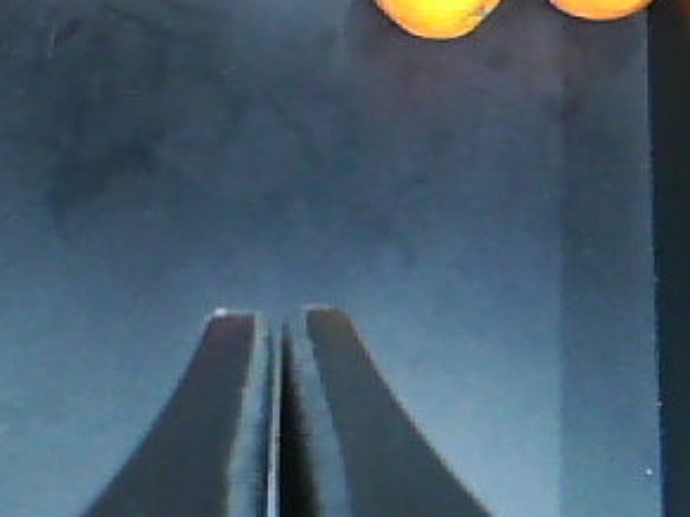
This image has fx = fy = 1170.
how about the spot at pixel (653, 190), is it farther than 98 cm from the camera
Nope.
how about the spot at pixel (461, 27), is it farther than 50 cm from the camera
Yep.
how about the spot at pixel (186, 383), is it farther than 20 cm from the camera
Nope.
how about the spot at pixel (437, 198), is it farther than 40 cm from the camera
Yep.
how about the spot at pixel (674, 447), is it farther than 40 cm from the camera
Yep.
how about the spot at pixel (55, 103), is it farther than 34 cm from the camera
Yep.
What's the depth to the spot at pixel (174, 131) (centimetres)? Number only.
58.8
